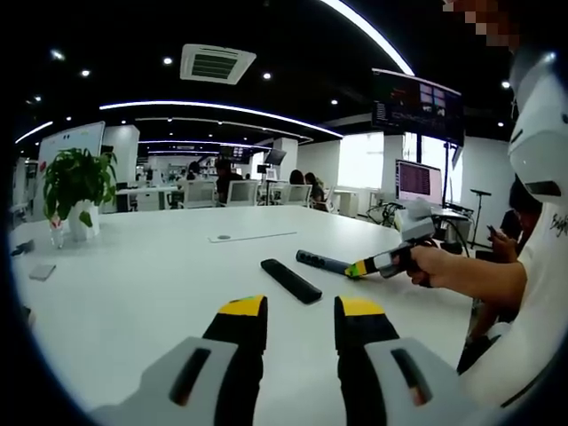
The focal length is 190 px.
What's the z-distance of the surface at 320,134 from the camera?
1: 15.59 m
2: 25.94 m
3: 9.37 m
4: 5.63 m
4: 5.63 m
What's the range from the camera to the surface at 156,193?
1: 2.37 m
2: 1.38 m
3: 0.80 m
4: 4.09 m
1: 2.37 m
Tell me if the surface at 360,180 is beyond 8 m from the camera.
1: Yes
2: No
2: No
What's the range from the camera to the surface at 341,162?
1: 5.51 m
2: 9.37 m
3: 3.25 m
1: 5.51 m
How far does the surface at 346,165 lie from the point of view of this shot?
1: 5.38 m
2: 7.94 m
3: 11.72 m
4: 17.31 m
1: 5.38 m
Between the surface at 341,162 and the surface at 444,144, what's the distance?
1: 4.33 m
2: 8.37 m
1: 4.33 m
Need to know how much deeper the surface at 220,66 is than the surface at 444,144.
1: 0.23 m
2: 0.07 m
3: 0.12 m
4: 0.43 m
4: 0.43 m
what is distance between the surface at 346,165 and the surface at 360,180
1: 0.43 m
2: 0.69 m
3: 0.27 m
4: 1.10 m
2: 0.69 m
